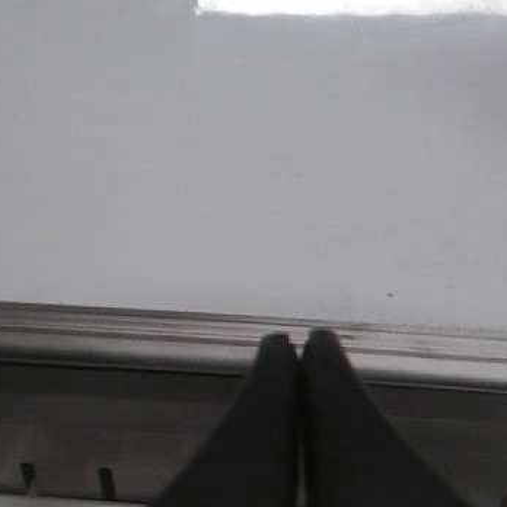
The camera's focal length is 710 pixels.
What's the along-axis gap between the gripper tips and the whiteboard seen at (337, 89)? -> about 187 millimetres
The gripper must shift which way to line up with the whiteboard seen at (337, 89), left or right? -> right
